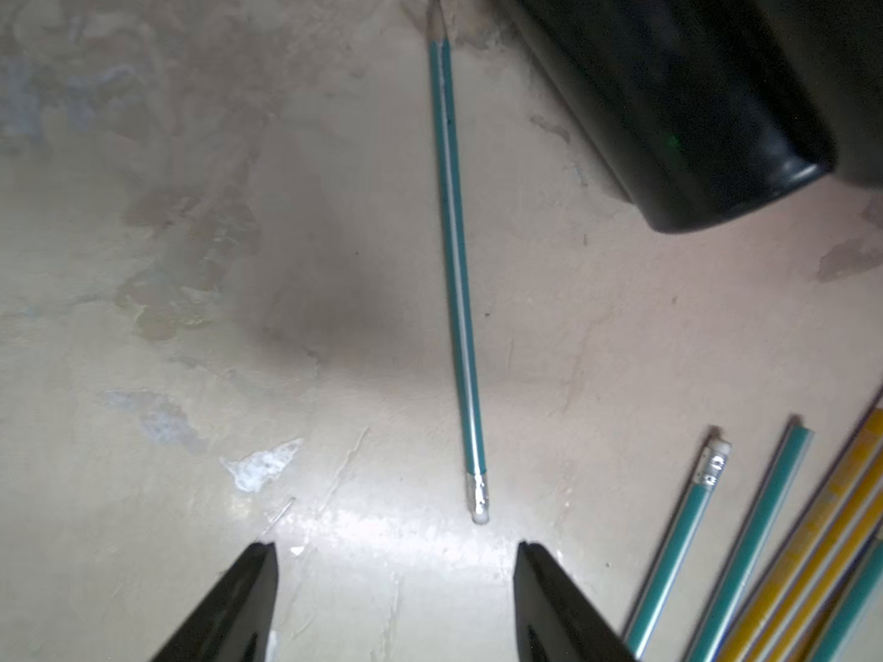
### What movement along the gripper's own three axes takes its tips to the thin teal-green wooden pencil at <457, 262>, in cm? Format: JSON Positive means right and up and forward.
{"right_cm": 2.0, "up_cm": 4.1, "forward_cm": 8.5}

